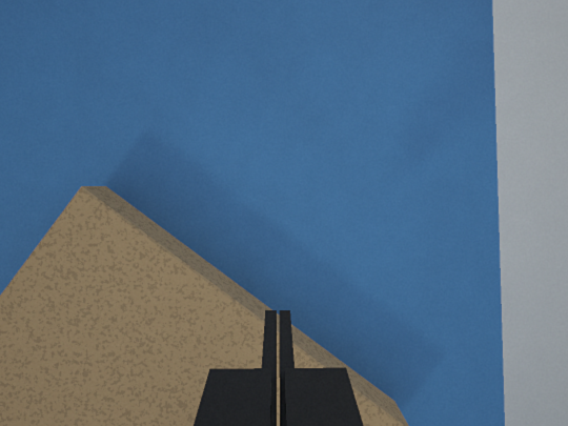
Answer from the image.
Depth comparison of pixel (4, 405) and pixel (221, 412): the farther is pixel (4, 405).
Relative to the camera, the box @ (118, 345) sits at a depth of 13.8cm.
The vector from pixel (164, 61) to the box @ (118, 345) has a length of 12.3cm.
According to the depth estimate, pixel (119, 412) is 14.0cm from the camera.
